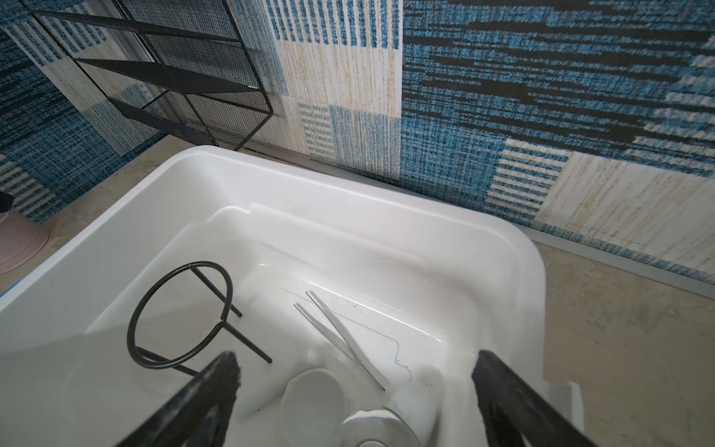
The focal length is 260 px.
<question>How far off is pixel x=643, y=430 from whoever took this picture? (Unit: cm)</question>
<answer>23.1</answer>
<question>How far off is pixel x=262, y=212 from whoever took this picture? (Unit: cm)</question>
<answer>28.5</answer>
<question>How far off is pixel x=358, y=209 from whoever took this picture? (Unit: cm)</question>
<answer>21.2</answer>
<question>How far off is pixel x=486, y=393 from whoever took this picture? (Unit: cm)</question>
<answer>8.8</answer>
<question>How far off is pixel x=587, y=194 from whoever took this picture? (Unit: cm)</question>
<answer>32.0</answer>
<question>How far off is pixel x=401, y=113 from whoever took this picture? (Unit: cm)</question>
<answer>37.4</answer>
